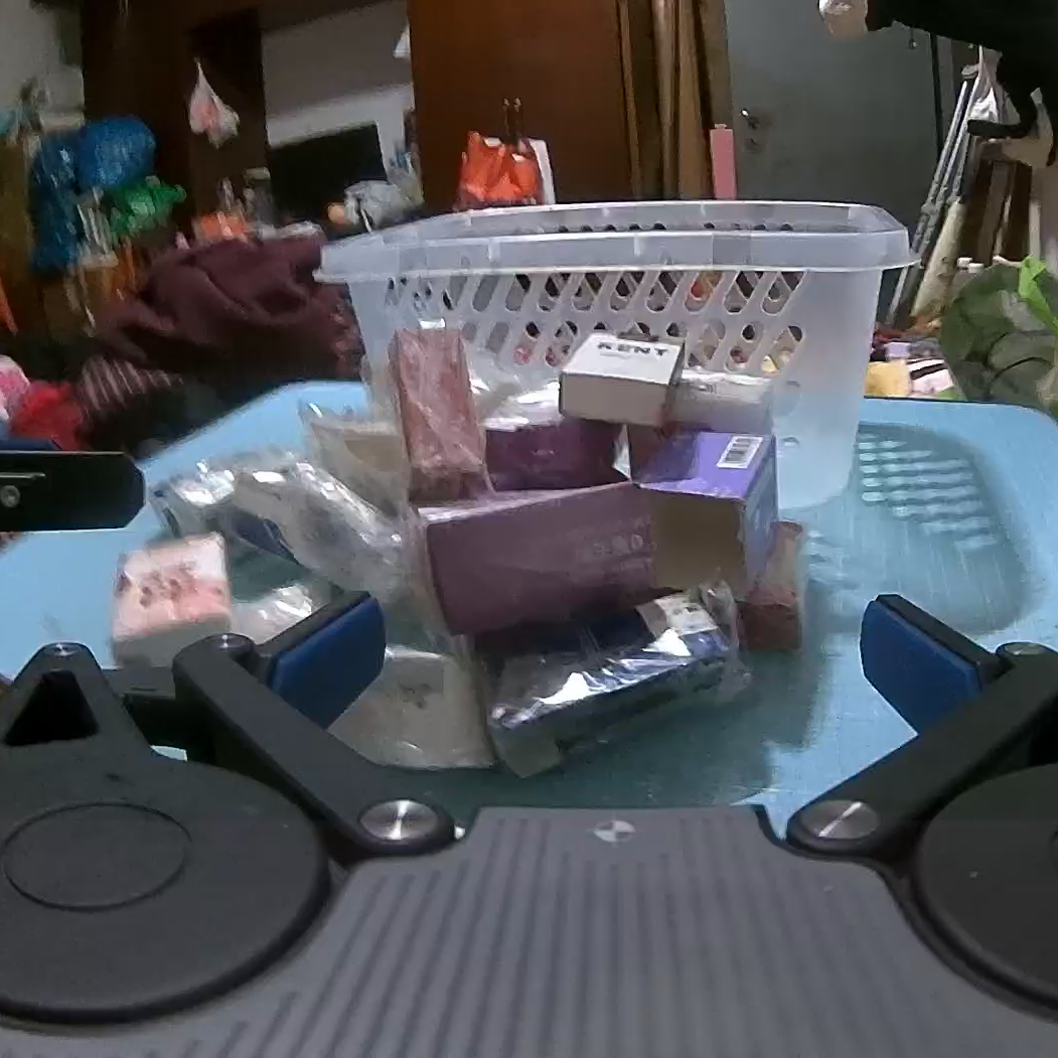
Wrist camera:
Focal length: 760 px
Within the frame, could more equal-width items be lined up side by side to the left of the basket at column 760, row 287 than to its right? Yes
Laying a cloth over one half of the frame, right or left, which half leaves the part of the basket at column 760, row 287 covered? Right
